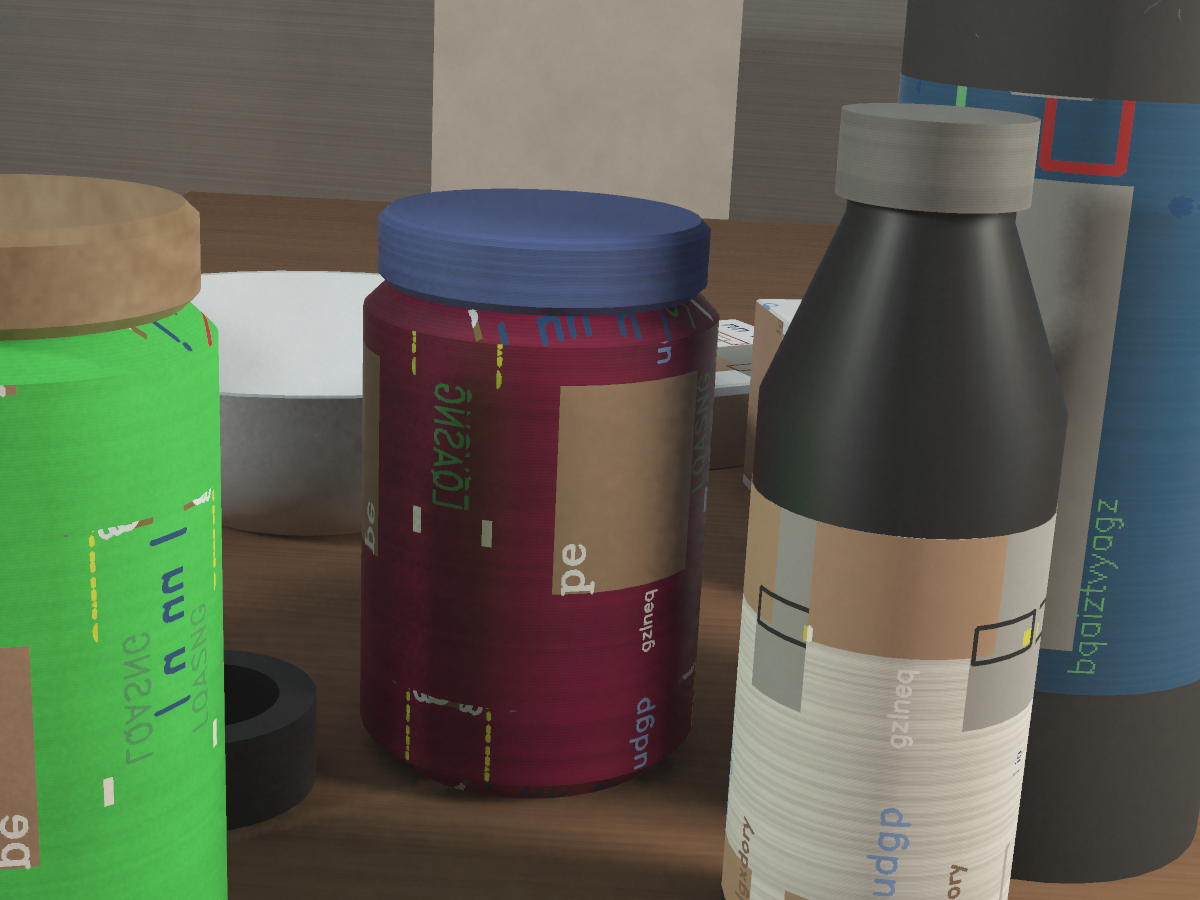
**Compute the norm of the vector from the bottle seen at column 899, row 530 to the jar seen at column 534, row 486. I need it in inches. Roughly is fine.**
4 in.

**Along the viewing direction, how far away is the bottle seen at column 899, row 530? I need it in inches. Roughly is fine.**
10 in.

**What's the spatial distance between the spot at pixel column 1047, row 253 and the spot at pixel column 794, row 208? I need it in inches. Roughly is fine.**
97 in.

